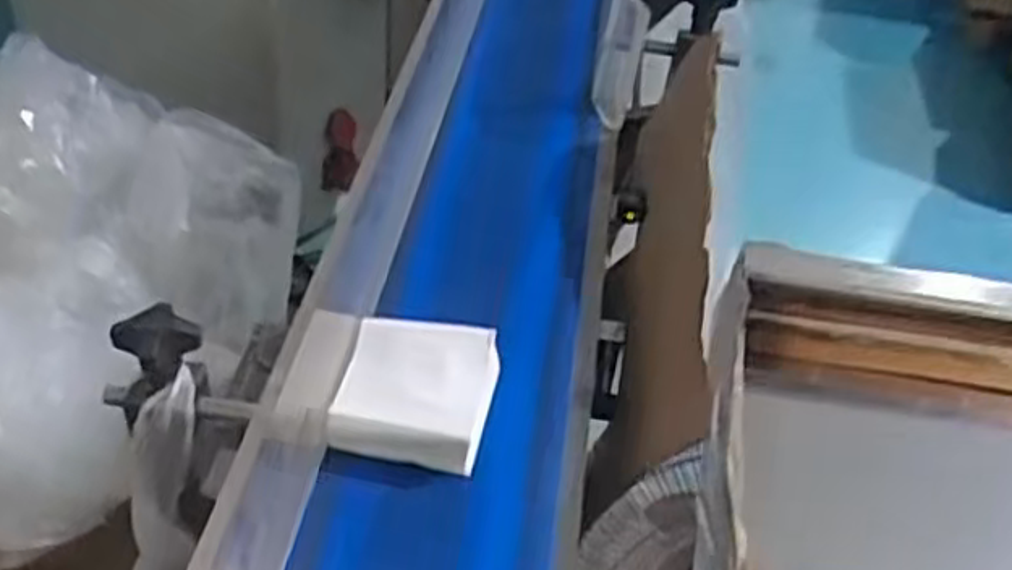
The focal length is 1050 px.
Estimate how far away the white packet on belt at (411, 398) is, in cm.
64.7
